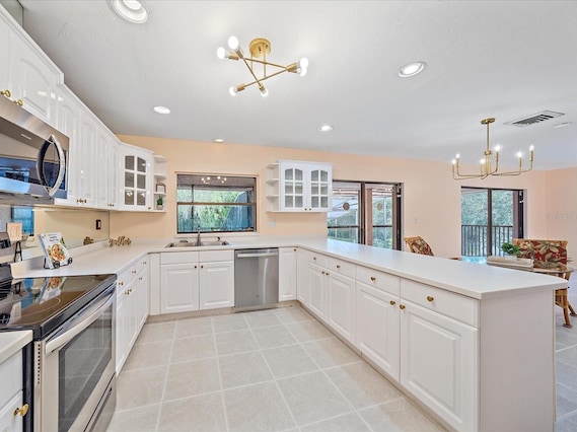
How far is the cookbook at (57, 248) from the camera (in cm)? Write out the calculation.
Edges: (50, 232), (58, 268)
Physical span ≈ 27.2 cm
Span in the image = √((58 - 50)² + (268 - 232)²) = 37 px
Focal length ≈ 250 px
Distance from the camera = focal length × physical span / span in the image = 250 × 27.2 / 37 = 183.8 cm
